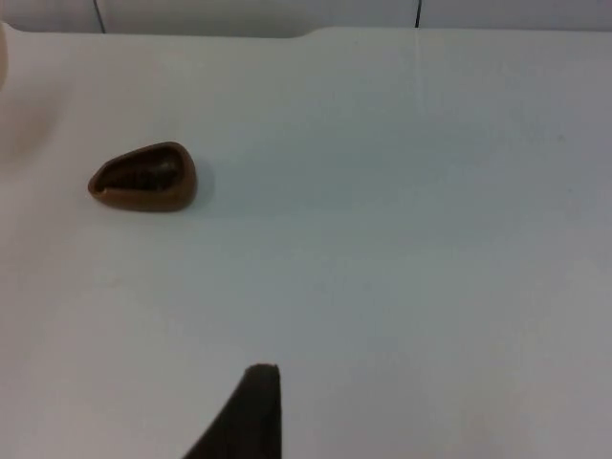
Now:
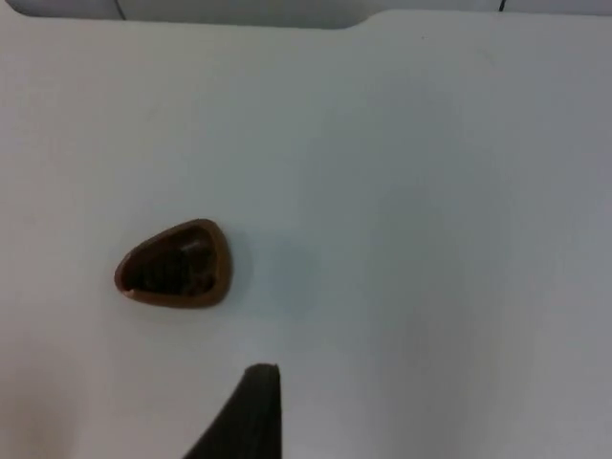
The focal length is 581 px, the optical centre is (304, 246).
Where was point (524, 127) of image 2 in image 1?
[441, 93]
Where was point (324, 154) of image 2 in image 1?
[278, 112]
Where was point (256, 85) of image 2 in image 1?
[220, 72]
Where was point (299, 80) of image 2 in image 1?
[256, 69]
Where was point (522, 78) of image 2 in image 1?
[437, 65]
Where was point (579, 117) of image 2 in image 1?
[485, 86]
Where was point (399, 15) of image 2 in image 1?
[337, 32]
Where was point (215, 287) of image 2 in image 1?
[181, 186]
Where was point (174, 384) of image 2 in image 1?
[139, 270]
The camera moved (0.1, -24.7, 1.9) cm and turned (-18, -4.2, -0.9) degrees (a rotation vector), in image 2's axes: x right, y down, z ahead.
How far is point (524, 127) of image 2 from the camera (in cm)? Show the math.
Match in image 1: (441, 93)
Lens distortion: small
Without the rotation = (441, 93) rotated by (18, 4.2, 0.9) degrees = (516, -131)
Parallax in y = -131 - 127 = -258 px
Pixels from centre = -131 - 246 = -377 px
Depth = (focal length * move down - pixels from centre * move ahead) / parallax = (581 * (-24.7) - (-377) * 1.9) / (-258) = (-14350.7 - (-716.3)) / (-258) = -13634.4 / (-258) = 52.8 cm
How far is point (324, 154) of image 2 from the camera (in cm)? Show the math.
Match in image 1: (278, 112)
Lens distortion: small
Without the rotation = (278, 112) rotated by (18, 4.2, 0.9) degrees = (324, -103)
Parallax in y = -103 - 154 = -257 px
Pixels from centre = -103 - 246 = -349 px
Depth = (focal length * move down - pixels from centre * move ahead) / parallax = (581 * (-24.7) - (-349) * 1.9) / (-257) = (-14350.7 - (-663.1)) / (-257) = -13687.6 / (-257) = 53.3 cm
